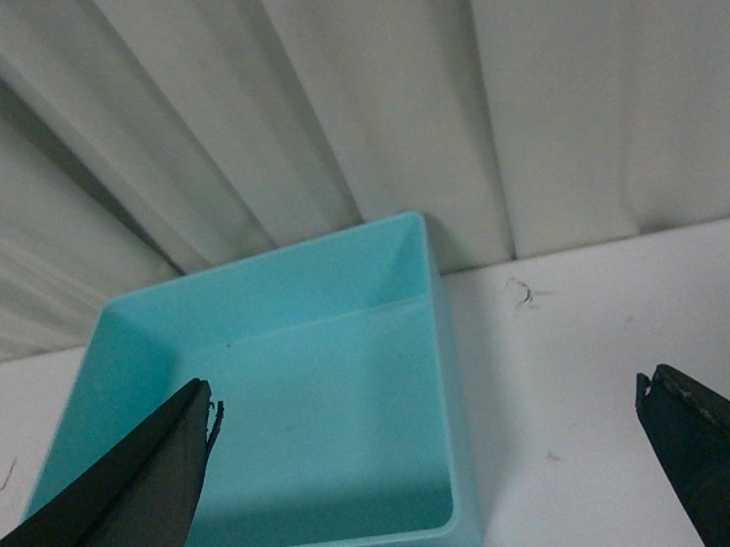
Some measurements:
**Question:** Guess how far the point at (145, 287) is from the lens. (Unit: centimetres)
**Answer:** 52.0 centimetres

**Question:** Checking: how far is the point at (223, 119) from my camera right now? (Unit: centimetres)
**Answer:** 35.4 centimetres

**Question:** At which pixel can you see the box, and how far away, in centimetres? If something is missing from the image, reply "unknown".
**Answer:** (436, 337), 34.8 centimetres

